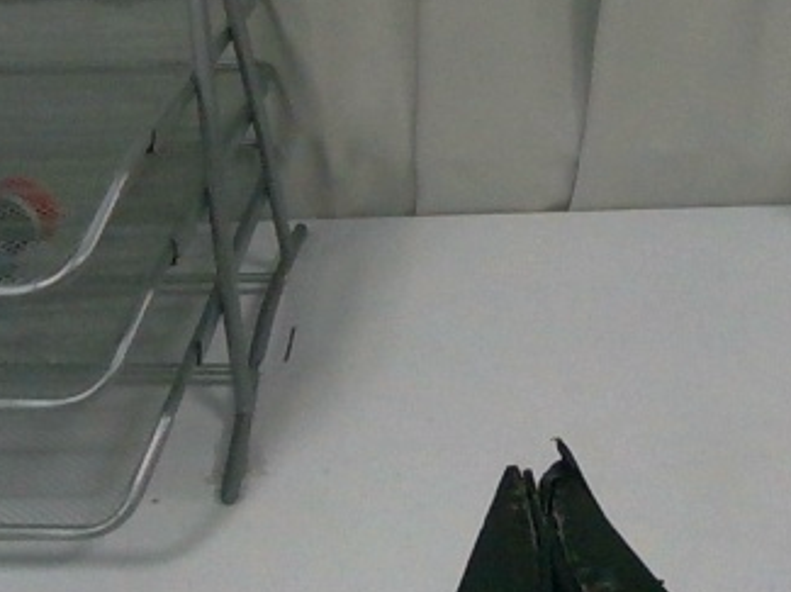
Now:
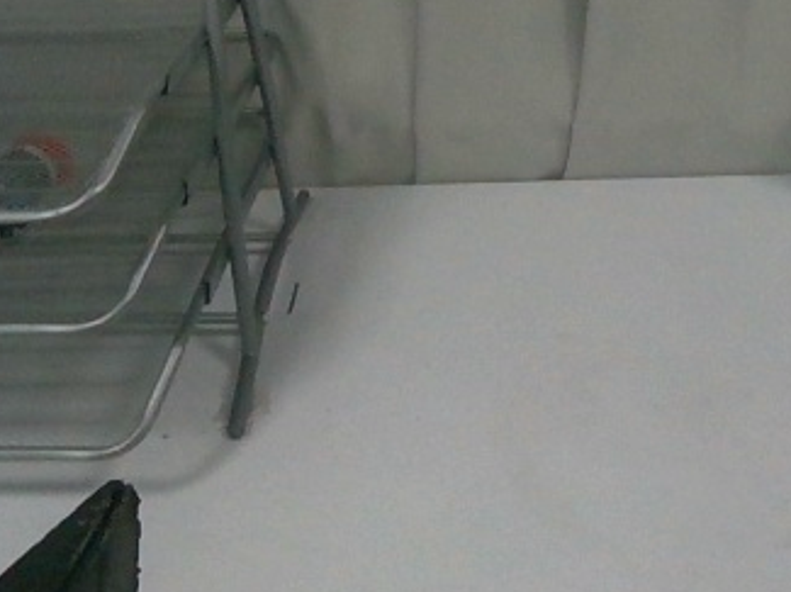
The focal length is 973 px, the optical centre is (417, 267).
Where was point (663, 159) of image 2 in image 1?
[673, 190]
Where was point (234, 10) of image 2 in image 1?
[226, 47]
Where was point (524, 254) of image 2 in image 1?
[530, 294]
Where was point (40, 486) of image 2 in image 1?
[27, 559]
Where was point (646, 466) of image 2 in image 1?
[659, 535]
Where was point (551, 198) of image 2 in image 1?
[557, 231]
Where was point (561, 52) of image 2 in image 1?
[567, 82]
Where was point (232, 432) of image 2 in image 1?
[225, 496]
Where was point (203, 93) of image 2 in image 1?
[193, 140]
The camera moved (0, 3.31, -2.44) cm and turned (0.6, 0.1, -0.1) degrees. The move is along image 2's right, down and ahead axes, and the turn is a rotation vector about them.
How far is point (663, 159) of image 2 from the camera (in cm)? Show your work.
Match in image 1: (673, 190)
Lens distortion: small
Corrected for the turn = (673, 190) rotated by (-0.6, -0.1, 0.1) degrees = (671, 201)
Shift in y = 201 - 159 = 42 px
Pixels from centre = 201 - 267 = -66 px
Depth = (focal length × move down - pixels from centre × move ahead) / shift = (973 × 3.31 - (-66) × (-2.44)) / 42 = (3220.63 - 161.04) / 42 = 3059.59 / 42 = 72.8 cm
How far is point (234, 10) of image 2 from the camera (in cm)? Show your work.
Match in image 1: (226, 47)
Lens distortion: small
Corrected for the turn = (226, 47) rotated by (-0.6, -0.1, 0.1) degrees = (225, 57)
Shift in y = 57 - 10 = 47 px
Pixels from centre = 57 - 267 = -210 px
Depth = (focal length × move down - pixels from centre × move ahead) / shift = (973 × 3.31 - (-210) × (-2.44)) / 47 = (3220.63 - 512.4) / 47 = 2708.23 / 47 = 57.6 cm
